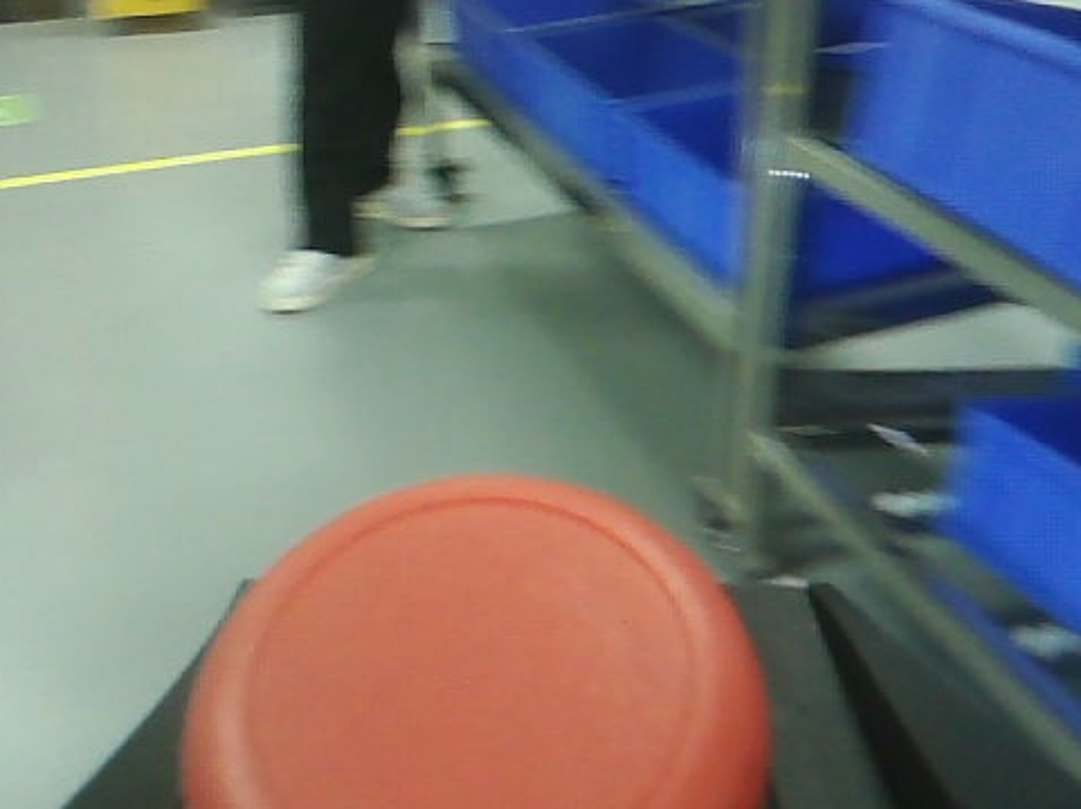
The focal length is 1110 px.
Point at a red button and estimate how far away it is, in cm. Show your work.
Position in the image: (477, 708)
Edges: (189, 710), (765, 710)
Apparent size = 765 − 189 = 576 px
Real size ≈ 4.0 cm
Depth = focal length × real size ÷ apparent size = 1110 × 4.0 ÷ 576 = 7.7 cm
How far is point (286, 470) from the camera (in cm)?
175.6
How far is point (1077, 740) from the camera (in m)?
1.079
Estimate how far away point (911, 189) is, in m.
1.147
